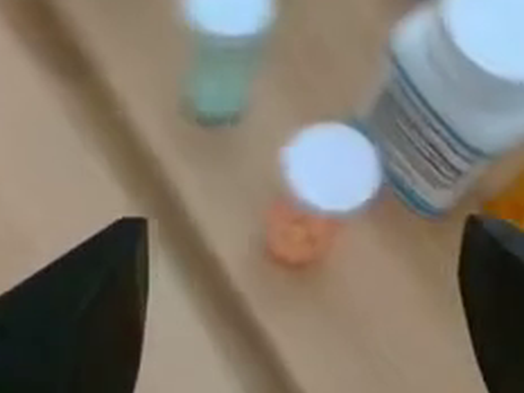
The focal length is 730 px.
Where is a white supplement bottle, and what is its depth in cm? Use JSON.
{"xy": [484, 44], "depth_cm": 19.2}
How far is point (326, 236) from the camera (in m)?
0.231
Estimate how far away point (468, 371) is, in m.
0.237
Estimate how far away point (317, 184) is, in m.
0.194
